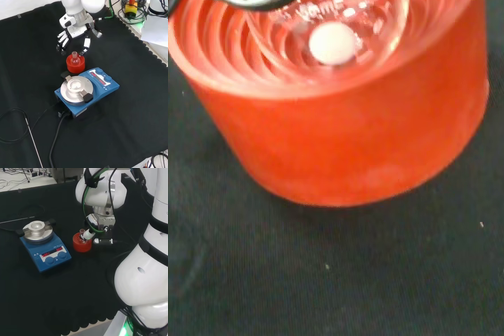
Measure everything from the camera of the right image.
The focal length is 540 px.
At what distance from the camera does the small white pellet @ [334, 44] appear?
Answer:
Approx. 14.9 cm.
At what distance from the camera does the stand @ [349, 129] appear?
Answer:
Approx. 14.1 cm.
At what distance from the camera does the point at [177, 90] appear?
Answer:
Approx. 21.9 cm.
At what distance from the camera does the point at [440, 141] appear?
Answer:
Approx. 15.8 cm.
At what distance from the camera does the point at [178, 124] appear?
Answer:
Approx. 20.7 cm.
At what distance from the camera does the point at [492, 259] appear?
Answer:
Approx. 14.8 cm.
